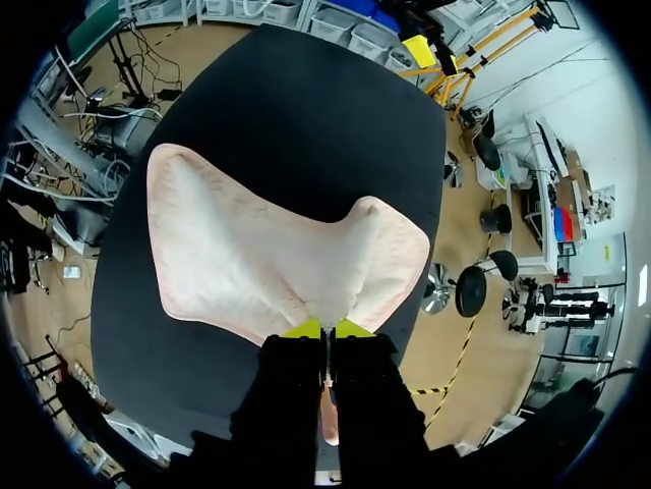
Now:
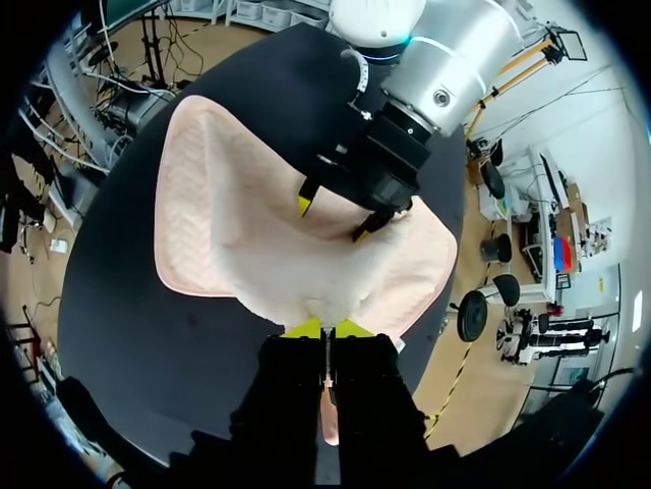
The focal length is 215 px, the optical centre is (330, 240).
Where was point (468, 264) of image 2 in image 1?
[467, 236]
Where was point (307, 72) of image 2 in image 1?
[267, 86]
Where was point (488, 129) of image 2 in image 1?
[481, 98]
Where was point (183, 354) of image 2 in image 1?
[196, 361]
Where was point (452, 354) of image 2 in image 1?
[456, 326]
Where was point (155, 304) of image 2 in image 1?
[168, 326]
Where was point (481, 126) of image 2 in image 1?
[473, 95]
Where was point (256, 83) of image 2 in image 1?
[218, 110]
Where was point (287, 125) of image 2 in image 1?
[250, 153]
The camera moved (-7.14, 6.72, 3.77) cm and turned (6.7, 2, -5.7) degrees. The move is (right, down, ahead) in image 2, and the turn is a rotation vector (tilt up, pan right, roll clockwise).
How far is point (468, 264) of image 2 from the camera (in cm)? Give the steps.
Same point in image 1: (467, 236)
Lens distortion: too large to triangulate
Estimated depth ≈ 159.7 cm
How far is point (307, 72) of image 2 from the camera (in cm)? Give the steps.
Same point in image 1: (267, 86)
Lens distortion: too large to triangulate
Estimated depth ≈ 38.0 cm
